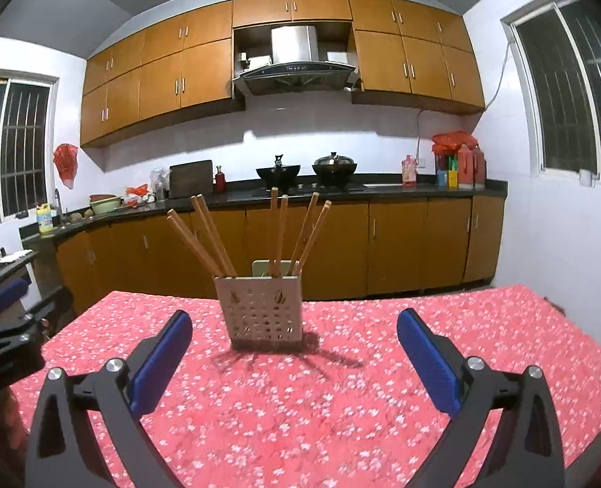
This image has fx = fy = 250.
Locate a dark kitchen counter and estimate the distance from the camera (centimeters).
(336,195), 144.4 cm
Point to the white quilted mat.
Not found
